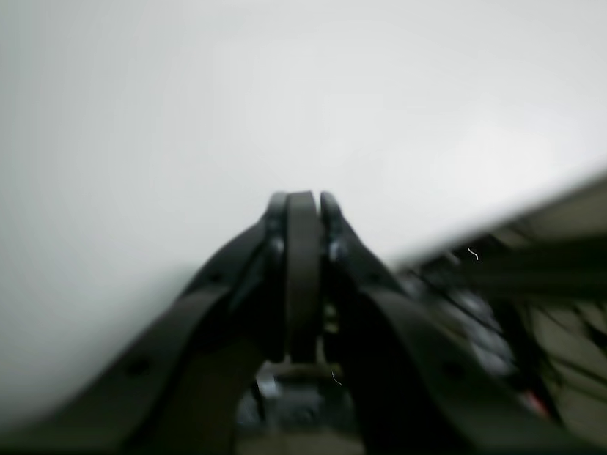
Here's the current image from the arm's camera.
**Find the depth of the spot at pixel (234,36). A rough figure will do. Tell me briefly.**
Close to 8 inches.

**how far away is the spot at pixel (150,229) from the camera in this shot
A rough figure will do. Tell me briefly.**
Roughly 7 inches.

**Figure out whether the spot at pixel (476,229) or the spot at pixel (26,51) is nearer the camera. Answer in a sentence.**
The closer one is the spot at pixel (476,229).

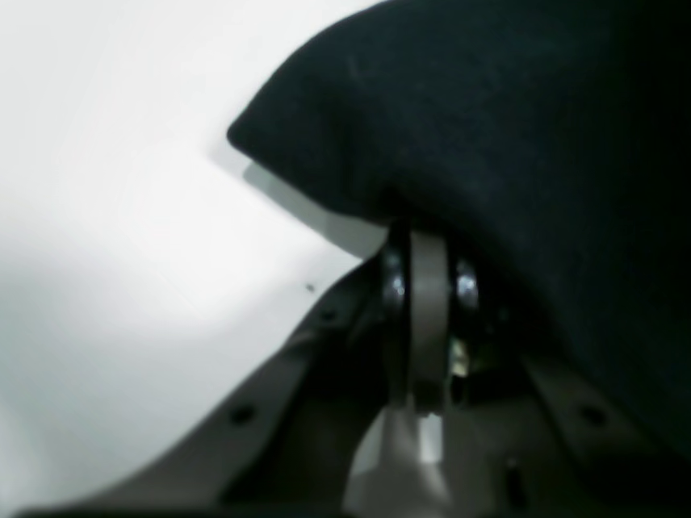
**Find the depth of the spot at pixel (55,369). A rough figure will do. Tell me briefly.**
Close to 5 inches.

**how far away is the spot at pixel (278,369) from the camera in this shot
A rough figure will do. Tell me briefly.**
Roughly 3 inches.

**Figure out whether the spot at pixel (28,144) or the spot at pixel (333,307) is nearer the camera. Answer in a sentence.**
The closer one is the spot at pixel (333,307).

